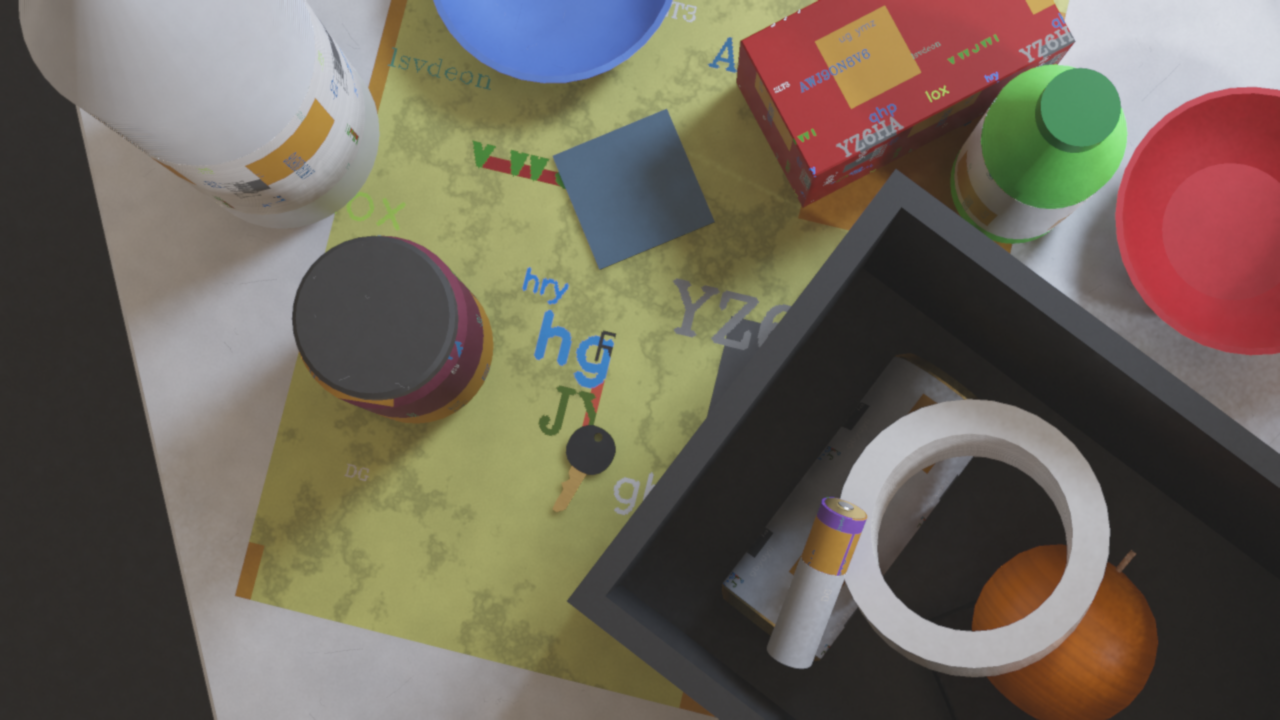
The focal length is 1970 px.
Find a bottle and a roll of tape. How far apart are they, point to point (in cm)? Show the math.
Bottle: at (1039, 152), depth ≈ 76.3 cm
Roll of tape: at (1014, 447), depth ≈ 76.4 cm
Offset in the image plane ≈ 11.5 cm
Depth offset = 76.4 − 76.3 = 0.1 cm
Total distance = √(offset in the image plane² + depth offset²) = √(11.5² + 0.1²) = 11.5 cm
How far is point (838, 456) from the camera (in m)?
0.844
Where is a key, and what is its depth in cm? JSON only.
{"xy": [585, 460], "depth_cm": 89.0}
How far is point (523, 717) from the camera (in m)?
0.884
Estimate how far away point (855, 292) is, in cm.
89.4
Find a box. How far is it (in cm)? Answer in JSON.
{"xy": [885, 78], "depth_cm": 82.6}
